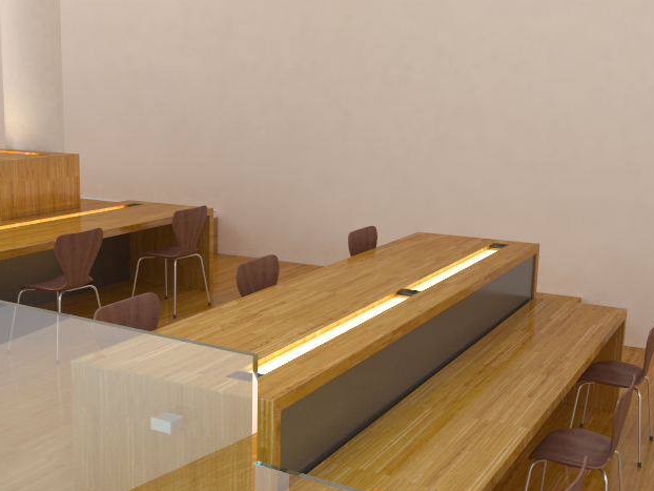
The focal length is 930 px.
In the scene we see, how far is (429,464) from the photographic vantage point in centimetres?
307

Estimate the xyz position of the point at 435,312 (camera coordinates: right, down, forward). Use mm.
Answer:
(459, 285, 3955)

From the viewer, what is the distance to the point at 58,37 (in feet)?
22.4

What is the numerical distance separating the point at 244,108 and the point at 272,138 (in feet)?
1.20

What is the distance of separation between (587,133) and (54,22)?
3915 mm

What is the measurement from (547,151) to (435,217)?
3.23 ft

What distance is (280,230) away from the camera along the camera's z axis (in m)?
7.93

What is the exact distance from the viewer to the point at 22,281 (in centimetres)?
605

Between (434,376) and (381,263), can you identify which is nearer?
(434,376)

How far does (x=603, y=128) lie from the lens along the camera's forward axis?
6.65 metres

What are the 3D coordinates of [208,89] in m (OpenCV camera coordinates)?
(-1.02, -1.34, 8.04)

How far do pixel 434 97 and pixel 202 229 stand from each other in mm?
2042

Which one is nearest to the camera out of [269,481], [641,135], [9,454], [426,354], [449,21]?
[269,481]

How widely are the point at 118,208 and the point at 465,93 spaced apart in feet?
8.89

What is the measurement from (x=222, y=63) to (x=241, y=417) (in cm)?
572

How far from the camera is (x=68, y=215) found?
6227 mm

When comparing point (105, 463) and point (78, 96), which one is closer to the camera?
point (105, 463)

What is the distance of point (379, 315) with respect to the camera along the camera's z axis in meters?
3.73

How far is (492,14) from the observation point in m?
6.87

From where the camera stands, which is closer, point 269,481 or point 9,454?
point 269,481

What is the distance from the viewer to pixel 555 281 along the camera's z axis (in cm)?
695

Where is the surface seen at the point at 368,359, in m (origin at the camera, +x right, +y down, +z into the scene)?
(0.15, 0.41, 3.37)

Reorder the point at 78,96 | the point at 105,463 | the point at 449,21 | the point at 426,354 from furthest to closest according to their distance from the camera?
the point at 78,96 → the point at 449,21 → the point at 426,354 → the point at 105,463
